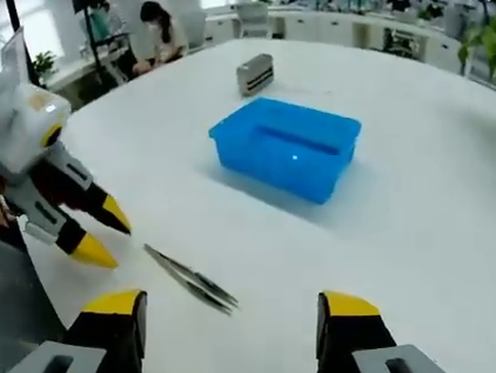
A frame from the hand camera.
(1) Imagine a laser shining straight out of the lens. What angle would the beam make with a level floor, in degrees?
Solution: 43
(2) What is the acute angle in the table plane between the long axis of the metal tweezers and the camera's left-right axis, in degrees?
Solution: 35
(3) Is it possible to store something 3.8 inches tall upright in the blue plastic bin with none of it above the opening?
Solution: No
